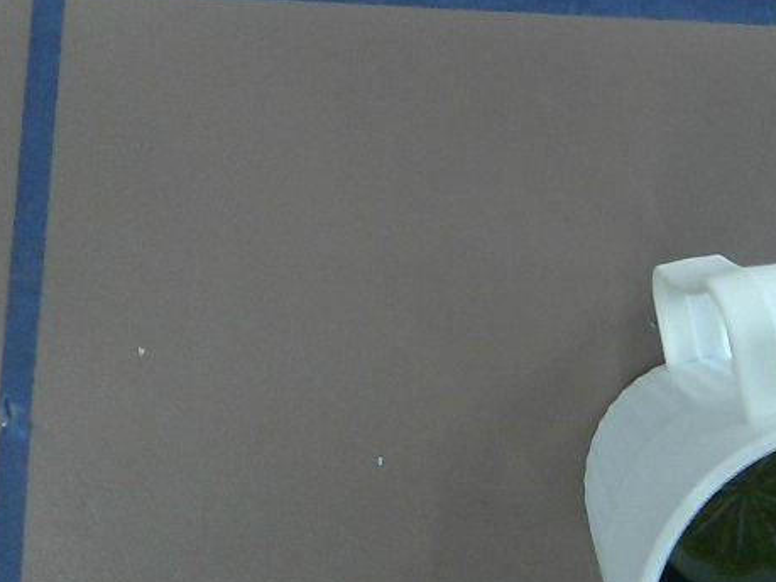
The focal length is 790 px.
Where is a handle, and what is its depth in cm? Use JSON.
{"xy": [754, 315], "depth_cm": 15.1}
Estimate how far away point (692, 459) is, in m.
0.152
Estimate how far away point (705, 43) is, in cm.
23.9
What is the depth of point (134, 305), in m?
0.236
